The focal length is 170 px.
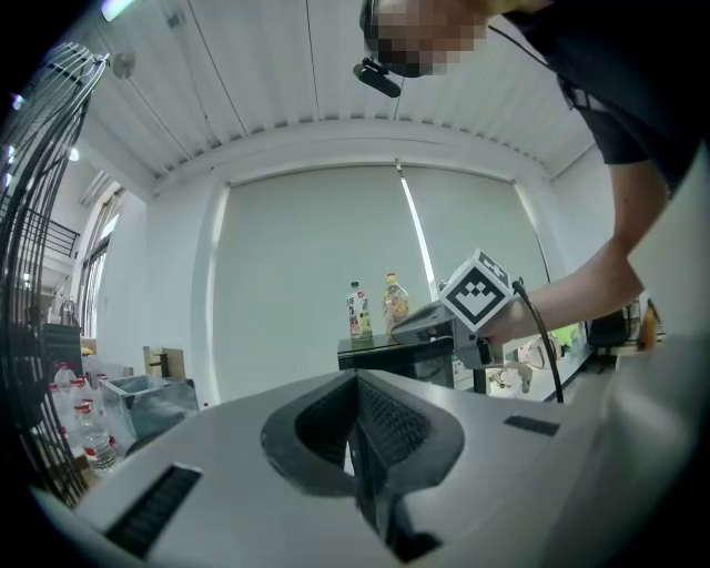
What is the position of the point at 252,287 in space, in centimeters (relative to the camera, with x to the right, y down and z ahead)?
(-76.4, 0.6, 118.5)

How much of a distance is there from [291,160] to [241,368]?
6.123 ft

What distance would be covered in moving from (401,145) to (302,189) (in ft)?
3.476

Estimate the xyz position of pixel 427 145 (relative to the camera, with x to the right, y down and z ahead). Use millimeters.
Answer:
(773, -1440, 1321)

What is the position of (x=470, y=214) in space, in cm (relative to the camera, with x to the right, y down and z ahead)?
(116.8, -71.1, 136.6)

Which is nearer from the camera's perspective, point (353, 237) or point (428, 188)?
point (353, 237)

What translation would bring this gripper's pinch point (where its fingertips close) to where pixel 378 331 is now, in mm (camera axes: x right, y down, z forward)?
(183, 256, 1034)

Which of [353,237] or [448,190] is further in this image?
[448,190]

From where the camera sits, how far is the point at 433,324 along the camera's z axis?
227 millimetres

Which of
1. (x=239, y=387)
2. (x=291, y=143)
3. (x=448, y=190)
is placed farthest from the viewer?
(x=448, y=190)

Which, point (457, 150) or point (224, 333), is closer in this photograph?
point (224, 333)

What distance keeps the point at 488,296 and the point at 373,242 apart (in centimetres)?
116.8

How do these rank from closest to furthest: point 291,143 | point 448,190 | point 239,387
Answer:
1. point 239,387
2. point 291,143
3. point 448,190

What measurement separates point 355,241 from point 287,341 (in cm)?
89.6

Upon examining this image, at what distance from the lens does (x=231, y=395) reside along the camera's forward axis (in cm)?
101.2

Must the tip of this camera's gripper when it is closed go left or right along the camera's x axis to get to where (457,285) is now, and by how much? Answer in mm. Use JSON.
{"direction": "right", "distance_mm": 119}

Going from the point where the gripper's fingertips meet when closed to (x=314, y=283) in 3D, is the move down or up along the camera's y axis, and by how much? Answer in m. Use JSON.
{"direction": "up", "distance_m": 0.080}

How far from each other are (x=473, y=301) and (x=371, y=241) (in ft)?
3.816

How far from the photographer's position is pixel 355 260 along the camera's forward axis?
4.077 feet

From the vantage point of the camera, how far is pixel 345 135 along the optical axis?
1247mm

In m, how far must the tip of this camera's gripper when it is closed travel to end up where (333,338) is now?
1.071

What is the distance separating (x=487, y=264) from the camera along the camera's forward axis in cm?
16.9

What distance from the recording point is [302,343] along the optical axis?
3.662ft

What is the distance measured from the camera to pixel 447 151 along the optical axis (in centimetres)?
134.9

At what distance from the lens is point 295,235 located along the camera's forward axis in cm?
127.4

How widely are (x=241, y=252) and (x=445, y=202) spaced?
1.893m

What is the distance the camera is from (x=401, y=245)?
1.275 metres
